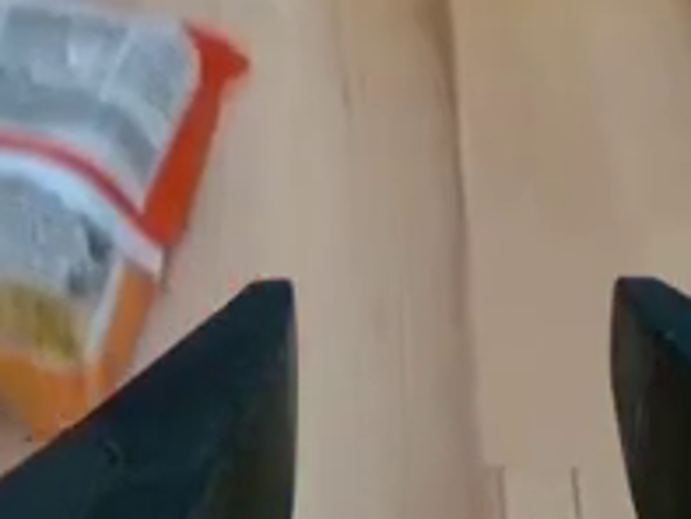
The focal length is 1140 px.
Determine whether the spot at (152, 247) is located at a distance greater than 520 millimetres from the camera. no
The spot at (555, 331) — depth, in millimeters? 281
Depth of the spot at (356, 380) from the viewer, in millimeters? 276
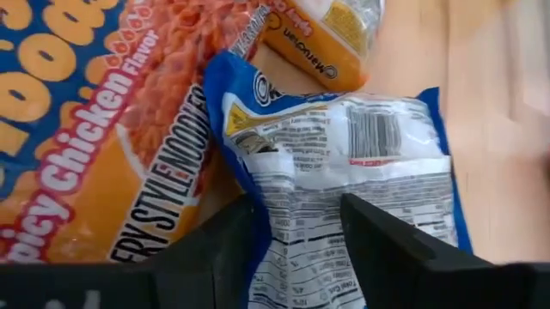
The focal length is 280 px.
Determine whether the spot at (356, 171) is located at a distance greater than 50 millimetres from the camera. yes
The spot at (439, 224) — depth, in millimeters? 125
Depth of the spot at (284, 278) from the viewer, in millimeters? 96
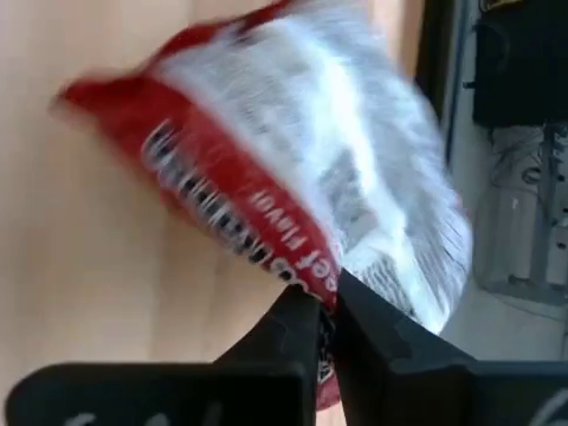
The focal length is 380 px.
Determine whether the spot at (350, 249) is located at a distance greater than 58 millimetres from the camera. yes
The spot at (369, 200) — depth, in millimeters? 115
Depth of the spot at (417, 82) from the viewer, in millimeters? 202
